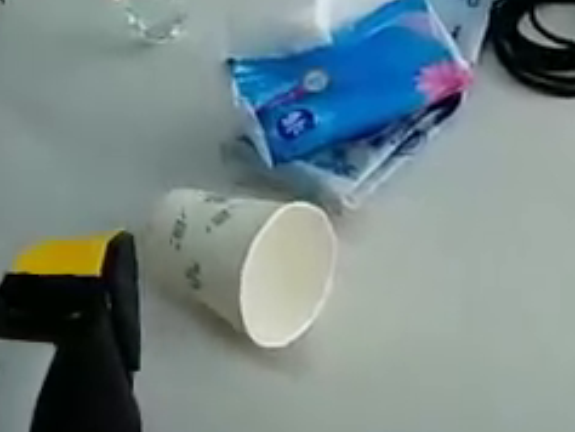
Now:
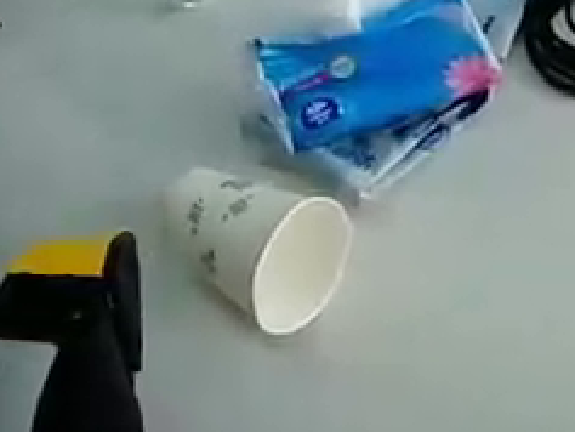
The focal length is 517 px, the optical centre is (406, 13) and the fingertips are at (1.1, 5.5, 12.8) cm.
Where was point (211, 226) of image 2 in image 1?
[194, 240]
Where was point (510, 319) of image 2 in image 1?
[503, 313]
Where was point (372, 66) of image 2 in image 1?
[344, 78]
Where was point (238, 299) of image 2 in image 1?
[226, 314]
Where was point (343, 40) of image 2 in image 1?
[313, 52]
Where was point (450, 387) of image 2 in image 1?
[448, 386]
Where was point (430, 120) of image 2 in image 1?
[406, 126]
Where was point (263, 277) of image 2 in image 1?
[249, 287]
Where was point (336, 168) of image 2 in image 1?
[316, 177]
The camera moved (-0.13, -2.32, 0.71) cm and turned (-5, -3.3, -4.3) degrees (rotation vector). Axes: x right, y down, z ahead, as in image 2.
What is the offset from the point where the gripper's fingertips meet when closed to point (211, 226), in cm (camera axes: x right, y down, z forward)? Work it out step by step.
In image 1: (194, 240)
Lens distortion: noticeable, but triangulation still works here
With the camera's turn undone = (194, 240) rotated by (5, 3.3, 4.3) degrees = (220, 169)
Shift in y = 169 − 226 = -57 px
Pixels from centre = 169 − 13 = 156 px
Depth = (focal length × move down − pixels from centre × move ahead) ÷ shift = (517 × (-2.32) − 156 × 0.71) ÷ (-57) = (-1199.44 − 110.76) ÷ (-57) = -1310.2 ÷ (-57) = 23.0 cm
Right of the camera ≈ -9.8 cm
Down from the camera ≈ 10.7 cm
From the fingertips = (right, down, depth) − fingertips = (-9.8, 10.7, 23.0) − (1.1, 5.5, 12.8) = (-10.9, 5.2, 10.2) cm
If I closed now, would that point be between the fingertips? no
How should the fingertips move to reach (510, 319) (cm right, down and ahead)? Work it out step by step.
In image 1: (503, 313)
Lens distortion: too large to triangulate
Estimated depth ≈ 22.7 cm
Right of the camera ≈ 5.3 cm
Down from the camera ≈ 15.7 cm
From the fingertips = (right, down, depth) − fingertips = (5.3, 15.7, 22.7) − (1.1, 5.5, 12.8) = (4.2, 10.2, 9.9) cm
If I closed now, would that point be between the fingertips? no
